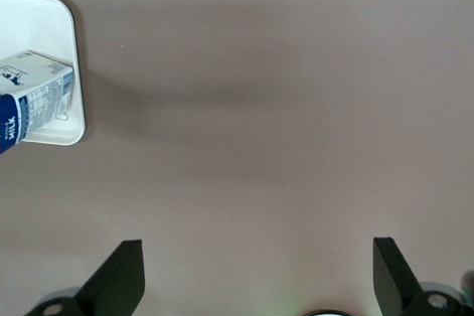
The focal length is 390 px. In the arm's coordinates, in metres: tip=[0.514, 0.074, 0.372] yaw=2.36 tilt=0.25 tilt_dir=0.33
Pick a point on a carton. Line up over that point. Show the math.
Carton: at (10, 112)
Where the gripper would land: (305, 55)
Error right in the image: about -0.323 m
Error up in the image: about -0.042 m
Image right, in the arm's axes = (cos(yaw), sin(yaw)) = (cos(2.36), sin(2.36)) = (-0.710, 0.704)
Image up, in the arm's axes = (-sin(yaw), cos(yaw)) = (-0.704, -0.710)
Move = error right * image right + error up * image up = -0.323 * (-0.710, 0.704) + (-0.042) * (-0.704, -0.710) = (0.259, -0.198) m
Target = tip + move = (0.514, 0.074) + (0.259, -0.198) = (0.773, -0.124) m
Length of the move = sqrt(0.259^2 + (-0.198)^2) = 0.326 m
Already lined up (within 0.02 m)? 0.326 >= 0.02, so no
